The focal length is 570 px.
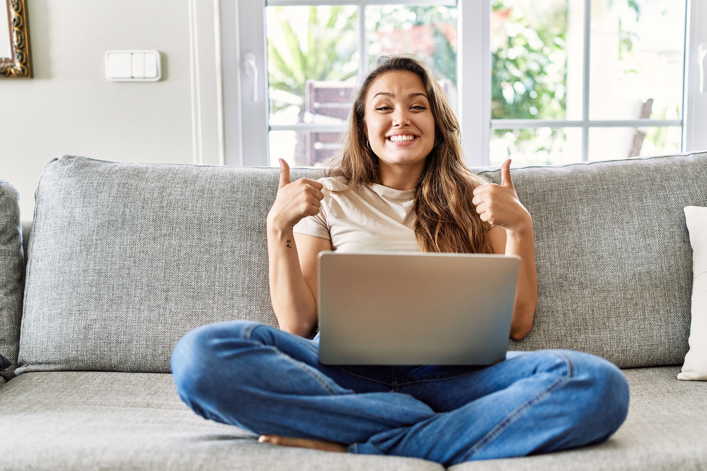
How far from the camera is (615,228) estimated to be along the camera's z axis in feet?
4.40

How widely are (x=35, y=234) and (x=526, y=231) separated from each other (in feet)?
3.68

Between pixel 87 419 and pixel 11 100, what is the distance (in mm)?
1321

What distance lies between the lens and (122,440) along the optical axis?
2.82 ft

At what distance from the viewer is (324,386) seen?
88cm

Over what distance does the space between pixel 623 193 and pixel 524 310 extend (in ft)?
1.40

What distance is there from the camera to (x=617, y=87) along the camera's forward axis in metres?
2.02

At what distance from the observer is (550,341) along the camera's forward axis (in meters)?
1.27

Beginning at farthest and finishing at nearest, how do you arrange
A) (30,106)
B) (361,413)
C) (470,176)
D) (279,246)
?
1. (30,106)
2. (470,176)
3. (279,246)
4. (361,413)

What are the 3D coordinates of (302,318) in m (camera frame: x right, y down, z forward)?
(-0.11, 0.18, 1.22)

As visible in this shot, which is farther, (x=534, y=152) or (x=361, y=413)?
(x=534, y=152)

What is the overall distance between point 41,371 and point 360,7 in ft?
4.88

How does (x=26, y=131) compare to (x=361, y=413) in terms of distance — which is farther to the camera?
(x=26, y=131)

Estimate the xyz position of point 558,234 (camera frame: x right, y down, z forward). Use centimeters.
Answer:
(48, 0, 134)

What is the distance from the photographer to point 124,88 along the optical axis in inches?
73.2

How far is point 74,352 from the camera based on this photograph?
126 centimetres

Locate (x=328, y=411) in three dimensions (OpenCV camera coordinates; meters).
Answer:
(-0.04, 0.27, 0.86)

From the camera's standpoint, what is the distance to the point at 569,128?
205 centimetres

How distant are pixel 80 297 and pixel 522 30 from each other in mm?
1659

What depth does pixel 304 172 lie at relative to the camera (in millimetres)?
1434

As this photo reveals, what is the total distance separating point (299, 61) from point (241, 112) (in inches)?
10.8

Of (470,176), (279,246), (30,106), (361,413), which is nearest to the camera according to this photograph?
(361,413)

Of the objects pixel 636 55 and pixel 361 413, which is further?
pixel 636 55
